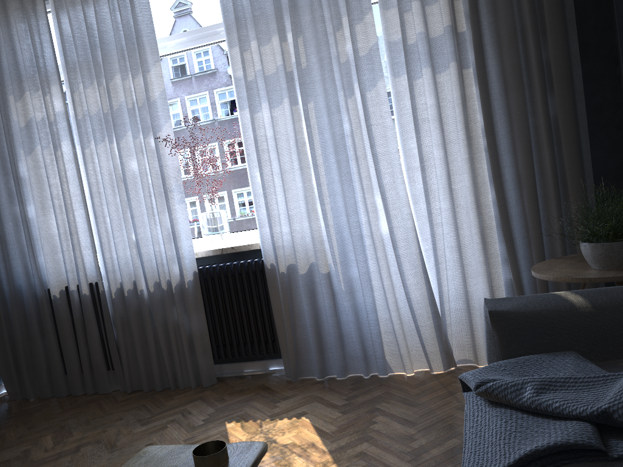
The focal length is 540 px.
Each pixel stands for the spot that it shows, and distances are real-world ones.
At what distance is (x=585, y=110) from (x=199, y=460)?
8.39 feet

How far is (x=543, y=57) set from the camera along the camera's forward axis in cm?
274

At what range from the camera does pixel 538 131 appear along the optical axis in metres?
2.76

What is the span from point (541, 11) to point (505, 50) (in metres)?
0.26

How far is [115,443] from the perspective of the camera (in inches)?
107

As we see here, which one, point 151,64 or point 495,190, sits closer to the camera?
point 495,190

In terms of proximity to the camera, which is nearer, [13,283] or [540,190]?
[540,190]

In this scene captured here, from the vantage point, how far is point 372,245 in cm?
300

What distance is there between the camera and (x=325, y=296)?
10.1 feet

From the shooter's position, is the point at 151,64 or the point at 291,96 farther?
the point at 151,64

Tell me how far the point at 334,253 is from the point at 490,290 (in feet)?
2.85

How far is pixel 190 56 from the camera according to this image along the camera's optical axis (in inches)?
140

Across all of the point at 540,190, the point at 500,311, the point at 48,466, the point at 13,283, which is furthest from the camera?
the point at 13,283

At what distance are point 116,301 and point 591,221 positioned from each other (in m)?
2.72

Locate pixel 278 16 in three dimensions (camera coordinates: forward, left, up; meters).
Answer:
(2.97, 0.18, 1.24)

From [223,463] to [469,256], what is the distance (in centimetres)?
210

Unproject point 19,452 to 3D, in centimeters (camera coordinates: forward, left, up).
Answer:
(280, 151, -109)

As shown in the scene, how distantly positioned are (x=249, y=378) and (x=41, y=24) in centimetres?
259

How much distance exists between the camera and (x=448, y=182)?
2.90m

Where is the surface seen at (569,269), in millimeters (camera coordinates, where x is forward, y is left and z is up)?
(2142, -1025, -109)

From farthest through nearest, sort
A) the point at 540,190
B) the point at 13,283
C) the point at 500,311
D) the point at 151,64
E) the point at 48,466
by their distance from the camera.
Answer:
the point at 13,283
the point at 151,64
the point at 540,190
the point at 48,466
the point at 500,311

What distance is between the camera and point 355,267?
306 cm

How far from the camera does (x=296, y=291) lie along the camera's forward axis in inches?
125
